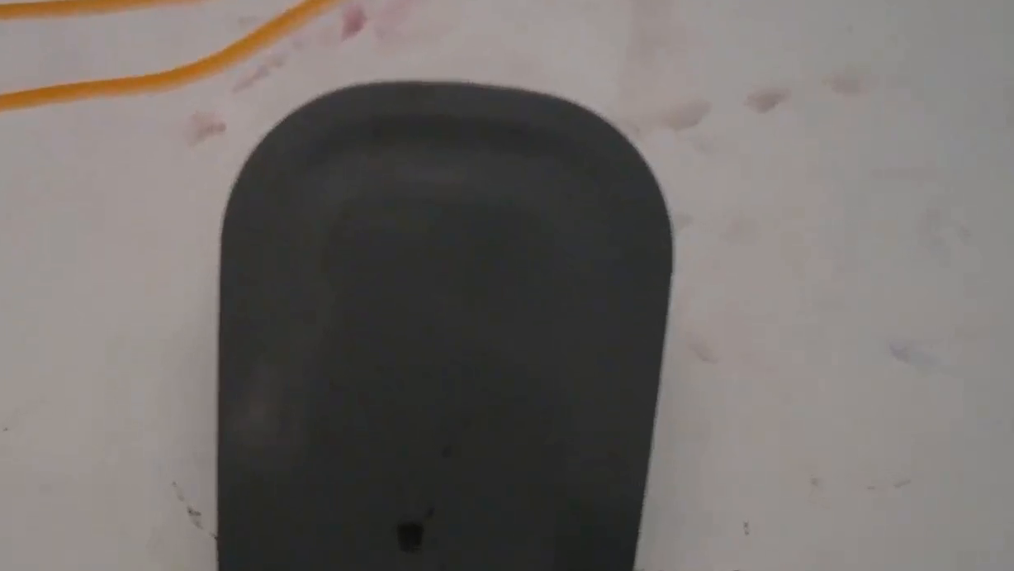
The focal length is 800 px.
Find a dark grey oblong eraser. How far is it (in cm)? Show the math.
Position in the image: (438, 489)
Opposite edges: (216, 481), (644, 497)
Size in the image = √((644 - 216)² + (497 - 481)²) = 428 px
Real size ≈ 5.8 cm
Depth = focal length · real size / size in the image = 800 · 5.8 / 428 = 10.8 cm
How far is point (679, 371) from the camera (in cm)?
12.8
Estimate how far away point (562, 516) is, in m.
0.108
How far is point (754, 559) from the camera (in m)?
0.137
